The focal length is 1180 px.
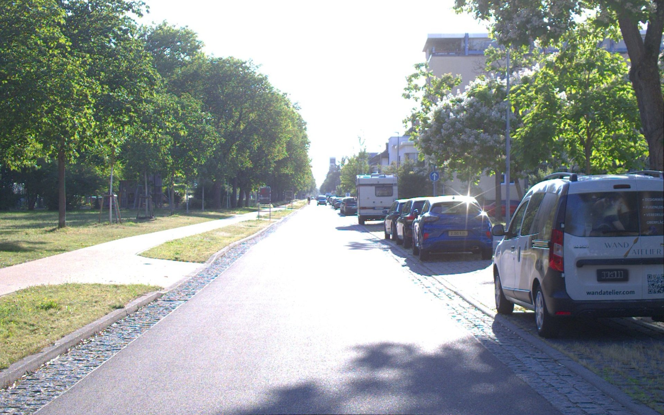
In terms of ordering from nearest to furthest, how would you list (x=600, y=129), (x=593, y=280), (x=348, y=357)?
1. (x=348, y=357)
2. (x=593, y=280)
3. (x=600, y=129)

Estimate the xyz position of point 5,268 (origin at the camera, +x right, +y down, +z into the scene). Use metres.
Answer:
(-6.35, 1.27, 23.16)

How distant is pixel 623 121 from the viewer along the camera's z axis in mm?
38654

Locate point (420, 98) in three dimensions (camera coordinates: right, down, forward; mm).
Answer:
(4488, -5125, 58549)

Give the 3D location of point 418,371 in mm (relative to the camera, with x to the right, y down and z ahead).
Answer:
(788, 1487, 10511)

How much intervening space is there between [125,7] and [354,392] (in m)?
31.8

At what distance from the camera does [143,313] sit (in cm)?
1623

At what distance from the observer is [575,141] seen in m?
40.4

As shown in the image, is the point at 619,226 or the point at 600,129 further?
the point at 600,129

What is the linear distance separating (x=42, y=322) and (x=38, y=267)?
9821 millimetres

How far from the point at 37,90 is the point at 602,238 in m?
18.8

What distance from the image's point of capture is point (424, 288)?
68.1 ft

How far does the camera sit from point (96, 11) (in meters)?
38.6

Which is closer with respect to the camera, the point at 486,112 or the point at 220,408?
the point at 220,408

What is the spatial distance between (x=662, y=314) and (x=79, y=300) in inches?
331

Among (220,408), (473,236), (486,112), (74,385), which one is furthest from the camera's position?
(486,112)

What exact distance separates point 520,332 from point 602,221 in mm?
2080

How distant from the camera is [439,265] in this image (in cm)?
2723

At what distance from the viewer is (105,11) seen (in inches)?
1573

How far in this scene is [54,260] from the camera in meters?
25.8

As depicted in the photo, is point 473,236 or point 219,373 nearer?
point 219,373

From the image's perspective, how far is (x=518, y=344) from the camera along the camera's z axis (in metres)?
12.9

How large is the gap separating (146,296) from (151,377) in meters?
7.85
